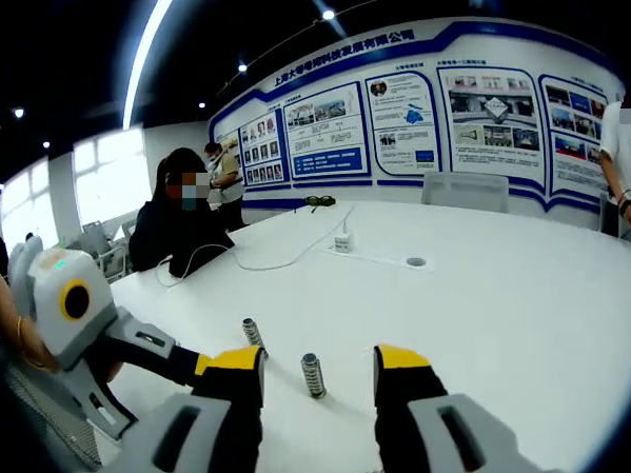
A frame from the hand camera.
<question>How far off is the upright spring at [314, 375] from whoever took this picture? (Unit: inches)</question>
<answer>Roughly 6.4 in from the viewpoint.</answer>
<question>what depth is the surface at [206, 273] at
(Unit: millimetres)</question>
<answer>The camera is 492 mm from the surface at [206, 273].</answer>
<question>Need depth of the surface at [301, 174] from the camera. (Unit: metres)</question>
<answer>Roughly 2.869 m from the viewpoint.</answer>
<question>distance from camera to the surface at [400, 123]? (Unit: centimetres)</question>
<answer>It's 182.8 cm away.</answer>
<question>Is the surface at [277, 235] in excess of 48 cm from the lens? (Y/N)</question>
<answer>Y</answer>
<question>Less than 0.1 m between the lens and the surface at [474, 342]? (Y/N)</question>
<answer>N</answer>
